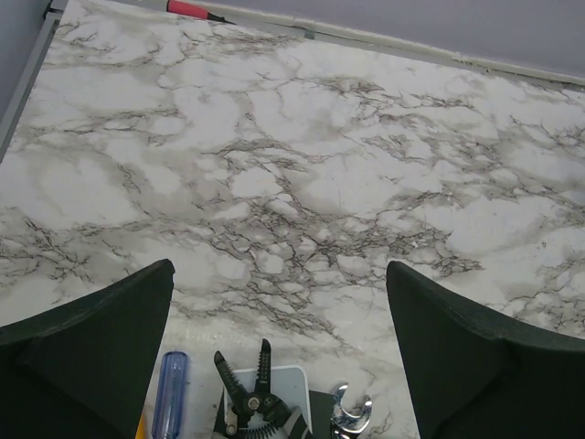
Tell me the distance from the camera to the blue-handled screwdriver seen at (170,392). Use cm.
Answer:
30.3
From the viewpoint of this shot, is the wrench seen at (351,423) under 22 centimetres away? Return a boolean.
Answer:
false
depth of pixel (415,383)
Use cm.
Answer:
11.5
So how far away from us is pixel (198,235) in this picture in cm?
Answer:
38.0
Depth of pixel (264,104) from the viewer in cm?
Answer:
46.1
